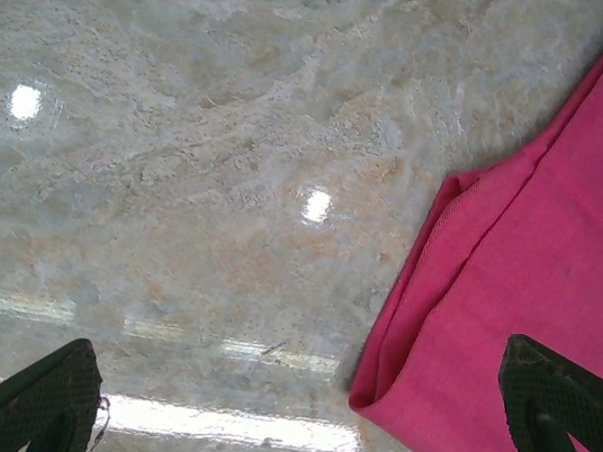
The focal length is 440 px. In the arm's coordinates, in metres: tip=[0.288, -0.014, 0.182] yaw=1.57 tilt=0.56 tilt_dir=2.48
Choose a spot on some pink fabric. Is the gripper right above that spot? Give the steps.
Pink fabric: pixel (534, 245)
Where the gripper would land: (191, 257)
Gap right in the picture ≈ 0.255 m
Gap up in the picture ≈ -0.005 m, ignoring height (the point only appears above the landing spot because of the viewpoint)
Picture right, in the arm's axes = (cos(yaw), sin(yaw)) = (cos(1.57), sin(1.57)) = (0.001, 1.000)
Picture up, in the arm's axes = (-sin(yaw), cos(yaw)) = (-1.000, 0.001)
Move = gap right × picture right + gap up × picture up = 0.255 × (0.001, 1.000) + (-0.005) × (-1.000, 0.001) = (0.005, 0.255) m
Goal = tip + move = (0.288, -0.014) + (0.005, 0.255) = (0.293, 0.241) m
Distance to move = √(0.005² + 0.255²) = 0.255 m
Lined up (within 0.02 m)? 0.255 ≥ 0.02, so no
